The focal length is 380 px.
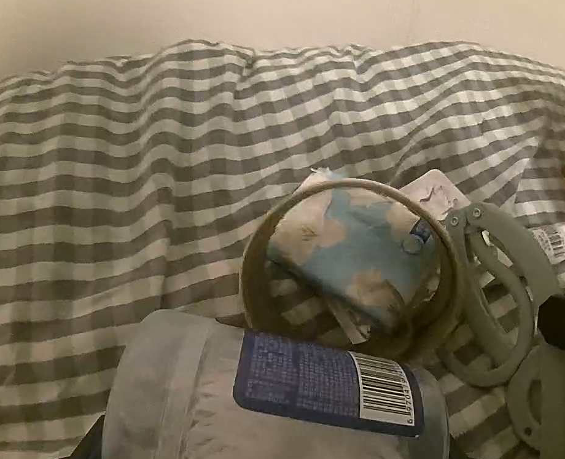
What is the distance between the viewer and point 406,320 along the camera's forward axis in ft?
0.463

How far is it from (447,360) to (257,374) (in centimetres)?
9.4

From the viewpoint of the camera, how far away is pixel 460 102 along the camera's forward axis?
0.235 meters

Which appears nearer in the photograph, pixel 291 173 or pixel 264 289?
pixel 264 289

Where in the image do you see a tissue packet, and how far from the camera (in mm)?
[357,252], 153 mm

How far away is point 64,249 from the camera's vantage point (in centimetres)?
15.3

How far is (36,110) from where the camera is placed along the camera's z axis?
179mm

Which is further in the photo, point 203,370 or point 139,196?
point 139,196

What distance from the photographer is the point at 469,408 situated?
0.402ft

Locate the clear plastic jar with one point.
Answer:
(277, 437)

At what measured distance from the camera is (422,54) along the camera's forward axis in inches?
10.34

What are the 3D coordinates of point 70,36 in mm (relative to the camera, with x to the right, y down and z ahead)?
(-161, -164, 239)

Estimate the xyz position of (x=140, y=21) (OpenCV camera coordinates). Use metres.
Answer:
(-0.107, -0.171, 0.254)

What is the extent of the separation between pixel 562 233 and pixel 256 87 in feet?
0.658

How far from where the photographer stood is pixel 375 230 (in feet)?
0.509

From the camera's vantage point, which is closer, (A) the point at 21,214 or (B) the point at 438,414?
(B) the point at 438,414

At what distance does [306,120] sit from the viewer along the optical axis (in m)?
0.225

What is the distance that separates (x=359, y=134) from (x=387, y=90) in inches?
2.03

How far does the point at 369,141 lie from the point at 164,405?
0.193 m
